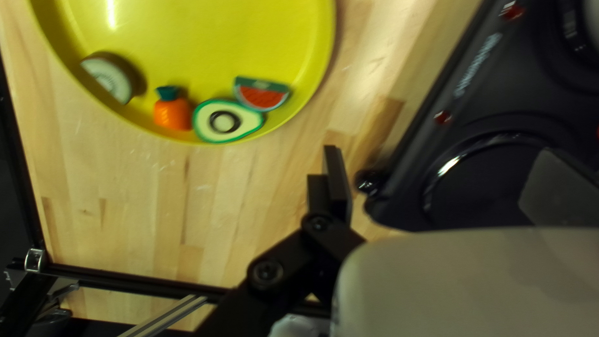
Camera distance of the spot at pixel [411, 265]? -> 7.0 cm
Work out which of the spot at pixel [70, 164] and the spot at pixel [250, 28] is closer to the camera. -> the spot at pixel [250, 28]
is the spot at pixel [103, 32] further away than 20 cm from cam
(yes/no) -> yes
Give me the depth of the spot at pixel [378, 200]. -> 36.0 cm
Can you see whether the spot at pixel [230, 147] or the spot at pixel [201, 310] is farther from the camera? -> the spot at pixel [201, 310]
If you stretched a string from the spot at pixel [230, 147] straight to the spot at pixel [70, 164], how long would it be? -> 19.4 cm
